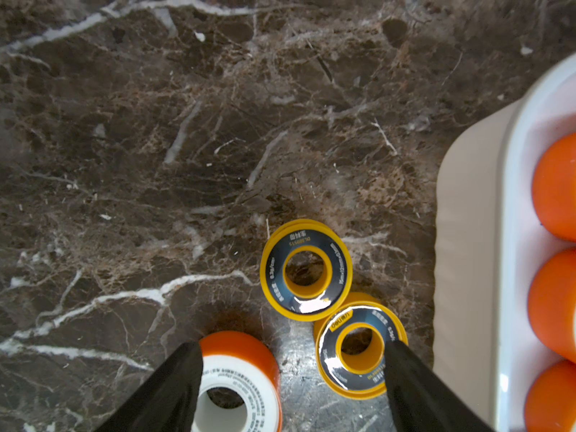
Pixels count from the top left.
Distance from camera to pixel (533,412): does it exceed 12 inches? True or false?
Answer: False
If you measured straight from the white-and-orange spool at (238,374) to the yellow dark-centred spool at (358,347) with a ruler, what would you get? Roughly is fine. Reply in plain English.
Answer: The yellow dark-centred spool at (358,347) lies at a distance from the white-and-orange spool at (238,374) of about 3 inches.
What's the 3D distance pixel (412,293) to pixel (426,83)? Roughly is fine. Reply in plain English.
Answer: The actual distance between pixel (412,293) and pixel (426,83) is close to 5 inches.
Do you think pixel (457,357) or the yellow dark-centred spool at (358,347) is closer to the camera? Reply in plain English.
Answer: Of pixel (457,357) and the yellow dark-centred spool at (358,347), the one in front from the camera's view is pixel (457,357).
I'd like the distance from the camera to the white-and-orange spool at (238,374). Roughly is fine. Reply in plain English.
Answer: Judging by eye, the white-and-orange spool at (238,374) is 5 inches from the camera.
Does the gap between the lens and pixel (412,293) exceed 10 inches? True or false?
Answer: False
